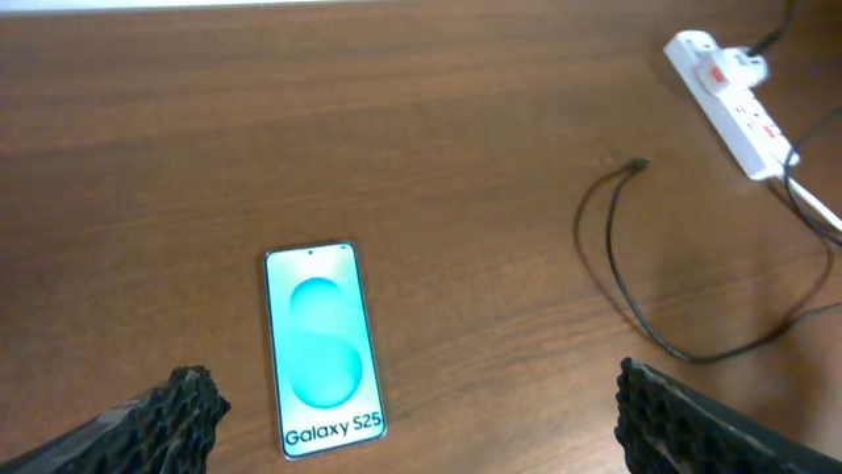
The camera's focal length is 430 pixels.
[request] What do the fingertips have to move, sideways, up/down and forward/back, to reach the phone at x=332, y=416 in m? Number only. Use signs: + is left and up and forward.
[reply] (0.061, -0.166, 0.137)
